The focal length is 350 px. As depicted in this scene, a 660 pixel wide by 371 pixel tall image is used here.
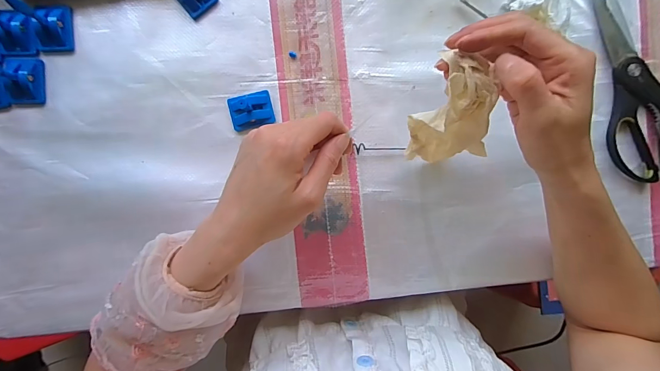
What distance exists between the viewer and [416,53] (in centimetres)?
36.8

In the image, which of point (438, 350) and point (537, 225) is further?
point (537, 225)

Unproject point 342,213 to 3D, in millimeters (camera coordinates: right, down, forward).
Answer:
(14, 30, 371)

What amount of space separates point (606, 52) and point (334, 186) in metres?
0.328

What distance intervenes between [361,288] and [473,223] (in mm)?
145

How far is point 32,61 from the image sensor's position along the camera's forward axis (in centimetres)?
35.2

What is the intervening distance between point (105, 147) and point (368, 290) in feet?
1.034

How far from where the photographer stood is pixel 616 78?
0.376 meters

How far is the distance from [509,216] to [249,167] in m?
0.295

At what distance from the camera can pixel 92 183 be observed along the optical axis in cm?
35.5

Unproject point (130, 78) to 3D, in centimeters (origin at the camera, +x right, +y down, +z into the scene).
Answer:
(-20.8, -11.2, 35.9)

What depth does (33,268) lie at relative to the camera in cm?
35.7

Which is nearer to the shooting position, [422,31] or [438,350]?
[438,350]

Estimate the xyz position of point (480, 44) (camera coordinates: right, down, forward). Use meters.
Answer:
(0.108, -0.101, 0.248)

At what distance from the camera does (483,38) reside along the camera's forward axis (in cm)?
24.5

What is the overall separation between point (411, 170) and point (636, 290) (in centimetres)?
23.9

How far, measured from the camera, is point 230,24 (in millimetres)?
362

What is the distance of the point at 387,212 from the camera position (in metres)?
0.375

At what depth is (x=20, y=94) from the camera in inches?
13.81

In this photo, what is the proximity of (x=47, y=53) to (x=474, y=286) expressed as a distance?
52.1cm
